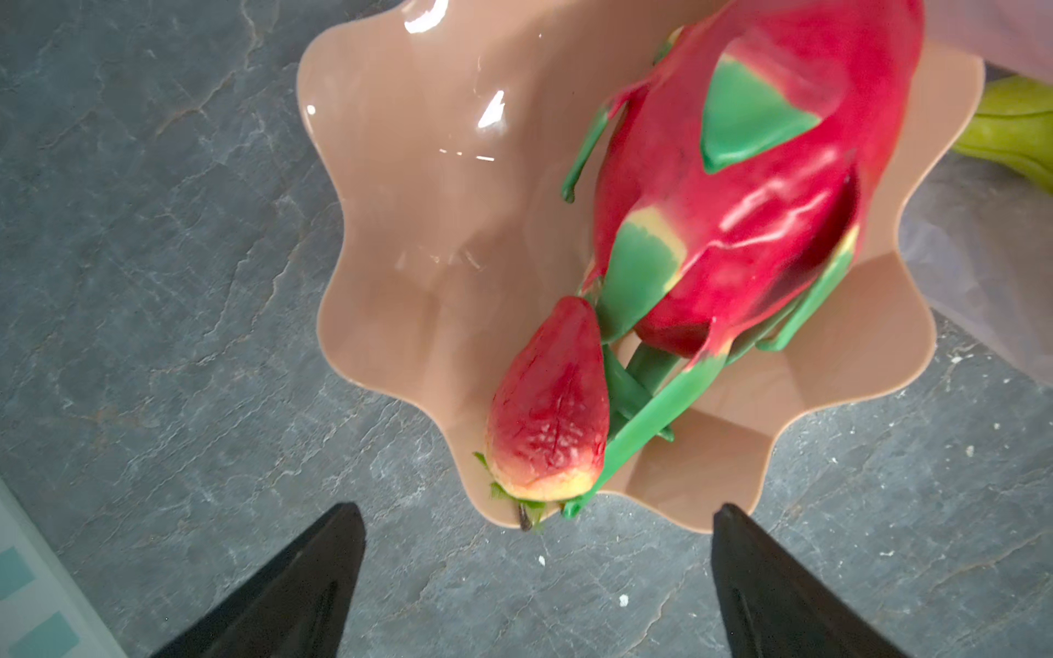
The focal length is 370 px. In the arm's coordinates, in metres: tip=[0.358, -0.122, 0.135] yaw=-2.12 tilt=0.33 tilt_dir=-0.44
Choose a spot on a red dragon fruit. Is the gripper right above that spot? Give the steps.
Red dragon fruit: at (757, 188)
Spot straight below the gripper: (532, 459)
Error right in the image ≈ 0.061 m
Error up in the image ≈ 0.082 m
Image right, in the arm's axes = (cos(yaw), sin(yaw)) = (cos(-2.12), sin(-2.12)) = (-0.522, -0.853)
Image up, in the arm's axes = (-sin(yaw), cos(yaw)) = (0.853, -0.522)
Move = error right × image right + error up × image up = 0.061 × (-0.522, -0.853) + 0.082 × (0.853, -0.522) = (0.038, -0.095) m
New position = tip + move = (0.358, -0.122) + (0.038, -0.095) = (0.396, -0.217) m
Length of the move = √(0.038² + (-0.095)²) = 0.102 m
Lined up (within 0.02 m)? 0.102 ≥ 0.02, so no
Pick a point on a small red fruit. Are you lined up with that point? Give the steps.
Small red fruit: at (550, 410)
Spot straight below the gripper: (532, 459)
Error right in the image ≈ 0.006 m
Error up in the image ≈ 0.015 m
Image right, in the arm's axes = (cos(yaw), sin(yaw)) = (cos(-2.12), sin(-2.12)) = (-0.522, -0.853)
Image up, in the arm's axes = (-sin(yaw), cos(yaw)) = (0.853, -0.522)
Move = error right × image right + error up × image up = 0.006 × (-0.522, -0.853) + 0.015 × (0.853, -0.522) = (0.010, -0.013) m
New position = tip + move = (0.358, -0.122) + (0.010, -0.013) = (0.368, -0.135) m
Length of the move = √(0.010² + (-0.013)²) = 0.016 m
Lined up (within 0.02 m)? 0.016 < 0.02, so yes
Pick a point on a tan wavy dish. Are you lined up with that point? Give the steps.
Tan wavy dish: at (426, 199)
Spot straight below the gripper: (532, 459)
Error right in the image ≈ -0.054 m
Error up in the image ≈ 0.091 m
Image right, in the arm's axes = (cos(yaw), sin(yaw)) = (cos(-2.12), sin(-2.12)) = (-0.522, -0.853)
Image up, in the arm's axes = (-sin(yaw), cos(yaw)) = (0.853, -0.522)
Move = error right × image right + error up × image up = -0.054 × (-0.522, -0.853) + 0.091 × (0.853, -0.522) = (0.106, -0.001) m
New position = tip + move = (0.358, -0.122) + (0.106, -0.001) = (0.464, -0.123) m
Length of the move = √(0.106² + (-0.001)²) = 0.106 m
Lined up (within 0.02 m)? 0.106 ≥ 0.02, so no
